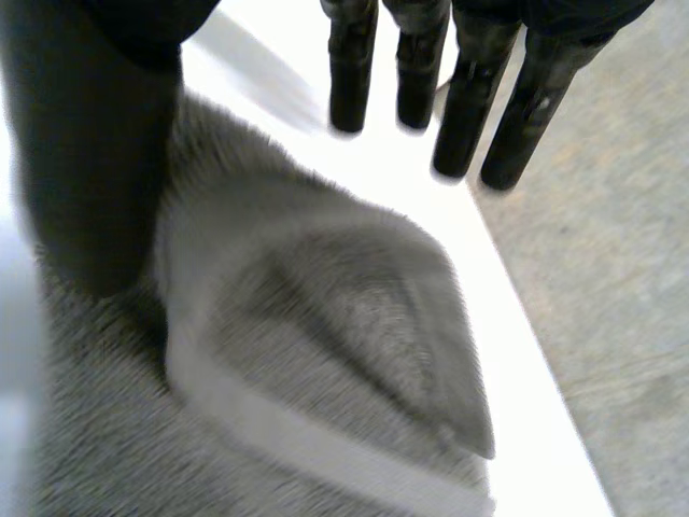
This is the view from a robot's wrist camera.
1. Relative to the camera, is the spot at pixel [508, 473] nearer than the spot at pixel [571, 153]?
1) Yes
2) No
1
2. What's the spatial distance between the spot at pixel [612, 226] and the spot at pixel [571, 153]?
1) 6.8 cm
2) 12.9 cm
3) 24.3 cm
2
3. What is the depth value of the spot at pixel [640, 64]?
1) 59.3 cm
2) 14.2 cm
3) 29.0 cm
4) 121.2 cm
1
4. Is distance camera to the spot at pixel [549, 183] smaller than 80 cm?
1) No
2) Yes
2
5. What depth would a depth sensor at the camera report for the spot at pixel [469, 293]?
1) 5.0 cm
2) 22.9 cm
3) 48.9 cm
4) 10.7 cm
3
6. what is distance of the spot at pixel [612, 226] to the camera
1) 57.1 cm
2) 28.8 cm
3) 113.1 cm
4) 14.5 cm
1
